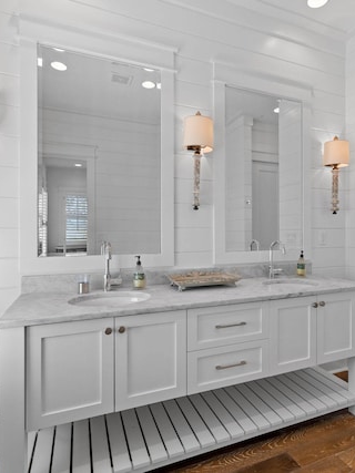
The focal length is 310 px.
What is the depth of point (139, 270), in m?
1.922
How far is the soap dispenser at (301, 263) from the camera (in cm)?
243.2
